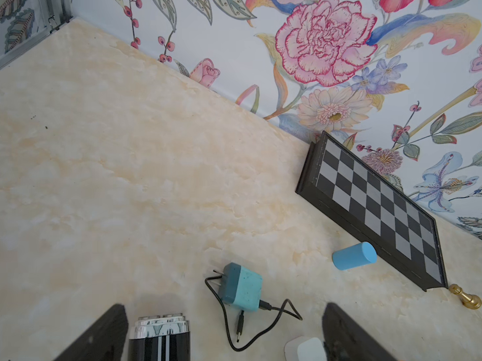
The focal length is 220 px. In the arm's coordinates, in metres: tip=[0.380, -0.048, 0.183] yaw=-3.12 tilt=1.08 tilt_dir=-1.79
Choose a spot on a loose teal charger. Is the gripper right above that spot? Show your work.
Loose teal charger: at (241, 287)
Spot straight below the gripper: (165, 329)
Error right in the picture: about 0.081 m
Error up in the picture: about 0.040 m
Picture right, in the arm's axes = (cos(yaw), sin(yaw)) = (cos(-3.12), sin(-3.12)) = (-1.000, -0.022)
Picture up, in the arm's axes = (-sin(yaw), cos(yaw)) = (0.022, -1.000)
Move = error right * picture right + error up * picture up = 0.081 * (-1.000, -0.022) + 0.040 * (0.022, -1.000) = (-0.080, -0.042) m
Goal = tip + move = (0.380, -0.048) + (-0.080, -0.042) = (0.300, -0.090) m
Distance to move = sqrt((-0.080)^2 + (-0.042)^2) = 0.090 m
Lined up (within 0.02 m)? 0.090 >= 0.02, so no
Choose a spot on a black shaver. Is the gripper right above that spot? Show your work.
Black shaver: at (157, 354)
Spot straight below the gripper: (165, 329)
Error right in the picture: about -0.004 m
Error up in the picture: about -0.018 m
Picture right, in the arm's axes = (cos(yaw), sin(yaw)) = (cos(-3.12), sin(-3.12)) = (-1.000, -0.022)
Picture up, in the arm's axes = (-sin(yaw), cos(yaw)) = (0.022, -1.000)
Move = error right * picture right + error up * picture up = -0.004 * (-1.000, -0.022) + (-0.018) * (0.022, -1.000) = (0.004, 0.018) m
Goal = tip + move = (0.380, -0.048) + (0.004, 0.018) = (0.384, -0.030) m
Distance to move = sqrt(0.004^2 + 0.018^2) = 0.018 m
Lined up (within 0.02 m)? 0.018 < 0.02, so yes
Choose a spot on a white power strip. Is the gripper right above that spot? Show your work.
White power strip: at (306, 360)
Spot straight below the gripper: (165, 329)
Error right in the picture: about 0.163 m
Error up in the picture: about -0.028 m
Picture right, in the arm's axes = (cos(yaw), sin(yaw)) = (cos(-3.12), sin(-3.12)) = (-1.000, -0.022)
Picture up, in the arm's axes = (-sin(yaw), cos(yaw)) = (0.022, -1.000)
Move = error right * picture right + error up * picture up = 0.163 * (-1.000, -0.022) + (-0.028) * (0.022, -1.000) = (-0.164, 0.024) m
Goal = tip + move = (0.380, -0.048) + (-0.164, 0.024) = (0.216, -0.024) m
Distance to move = sqrt((-0.164)^2 + 0.024^2) = 0.166 m
Lined up (within 0.02 m)? 0.166 >= 0.02, so no
